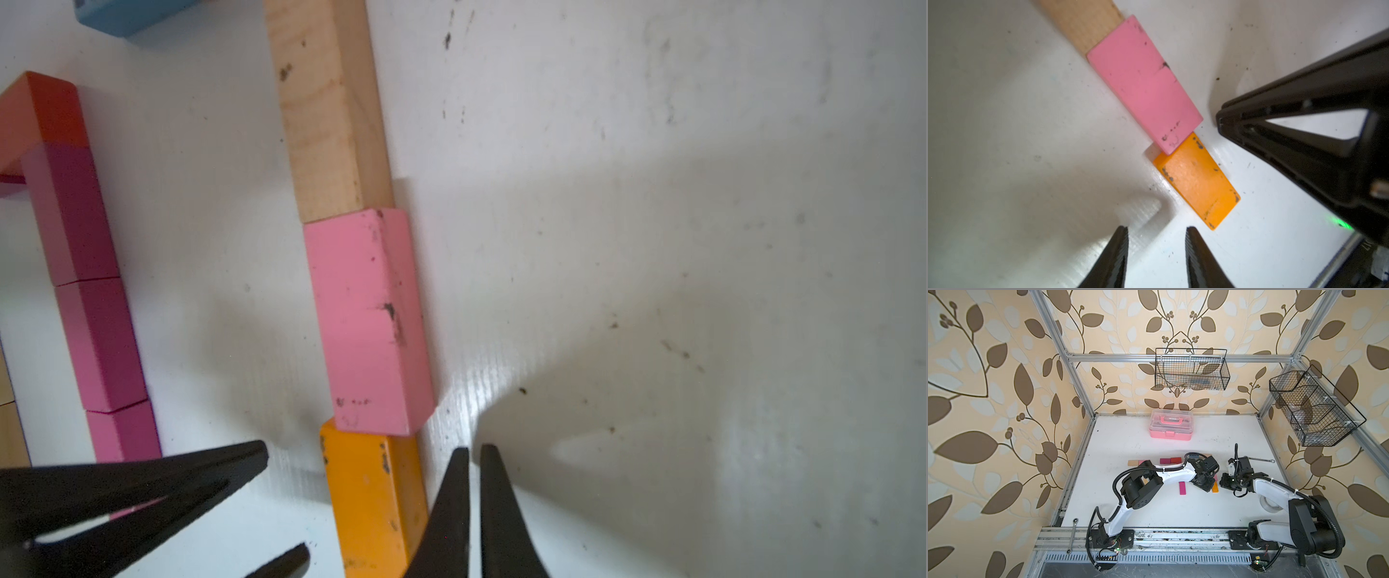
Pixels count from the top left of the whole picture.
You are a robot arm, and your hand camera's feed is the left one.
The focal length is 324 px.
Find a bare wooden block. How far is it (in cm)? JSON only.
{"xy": [326, 110], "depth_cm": 8.7}
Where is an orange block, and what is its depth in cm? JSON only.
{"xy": [375, 500], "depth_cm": 10.1}
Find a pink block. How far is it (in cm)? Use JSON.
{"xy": [369, 320], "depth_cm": 9.1}
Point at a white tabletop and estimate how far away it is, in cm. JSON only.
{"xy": [651, 200], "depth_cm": 7.7}
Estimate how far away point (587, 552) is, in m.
0.097
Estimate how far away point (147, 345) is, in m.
0.164
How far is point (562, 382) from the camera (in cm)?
9.1
